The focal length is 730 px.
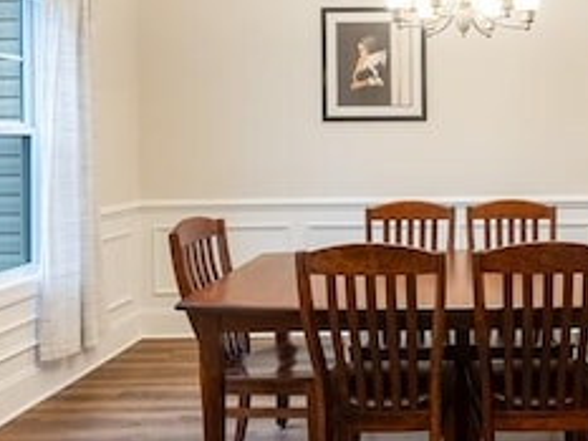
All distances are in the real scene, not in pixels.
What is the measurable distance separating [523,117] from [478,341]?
2694mm

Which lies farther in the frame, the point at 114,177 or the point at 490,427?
the point at 114,177

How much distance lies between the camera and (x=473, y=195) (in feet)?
15.2

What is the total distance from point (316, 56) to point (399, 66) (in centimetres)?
55

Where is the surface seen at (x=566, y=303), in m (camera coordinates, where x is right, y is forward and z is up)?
(0.79, 2.06, -0.25)

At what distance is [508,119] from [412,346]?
2.72 m

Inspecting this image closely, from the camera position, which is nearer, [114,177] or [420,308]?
[420,308]

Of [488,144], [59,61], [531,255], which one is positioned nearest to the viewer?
[531,255]

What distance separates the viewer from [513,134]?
453cm

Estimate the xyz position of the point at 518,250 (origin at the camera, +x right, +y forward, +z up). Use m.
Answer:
(0.63, 2.01, -0.09)

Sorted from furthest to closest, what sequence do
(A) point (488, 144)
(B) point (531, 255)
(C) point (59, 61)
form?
1. (A) point (488, 144)
2. (C) point (59, 61)
3. (B) point (531, 255)

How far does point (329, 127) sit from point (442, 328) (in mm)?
2798

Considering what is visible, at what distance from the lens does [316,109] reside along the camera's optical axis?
15.7ft

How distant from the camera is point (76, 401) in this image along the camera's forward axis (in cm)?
404

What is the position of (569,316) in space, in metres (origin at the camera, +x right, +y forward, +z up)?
(0.81, 2.08, -0.29)

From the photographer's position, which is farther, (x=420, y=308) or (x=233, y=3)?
(x=233, y=3)

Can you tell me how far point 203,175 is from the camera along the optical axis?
16.5ft

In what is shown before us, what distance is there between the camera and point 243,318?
2.48 metres

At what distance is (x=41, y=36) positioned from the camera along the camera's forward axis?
12.9 ft

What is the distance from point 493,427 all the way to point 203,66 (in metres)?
3.37

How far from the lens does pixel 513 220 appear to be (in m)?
3.36

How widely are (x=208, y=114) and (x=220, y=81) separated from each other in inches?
9.0

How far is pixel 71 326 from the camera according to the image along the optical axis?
4.08 meters
